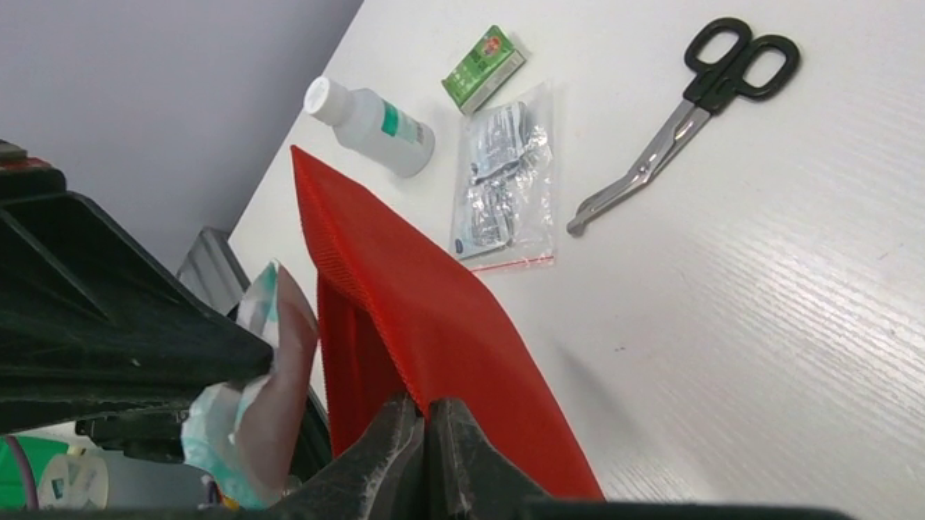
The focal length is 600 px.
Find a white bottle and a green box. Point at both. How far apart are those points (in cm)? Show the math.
White bottle: pixel (376, 121), depth ≈ 43.3 cm
Green box: pixel (483, 67), depth ≈ 43.3 cm
Difference across the image ≈ 8.7 cm
Depth difference = 43.3 − 43.3 = 0.0 cm
Straight-line distance = √(difference across the image² + depth difference²) = √(8.7² + 0.0²) = 8.7 cm
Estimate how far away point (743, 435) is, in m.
0.282
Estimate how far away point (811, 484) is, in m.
0.259
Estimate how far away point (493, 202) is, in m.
0.414
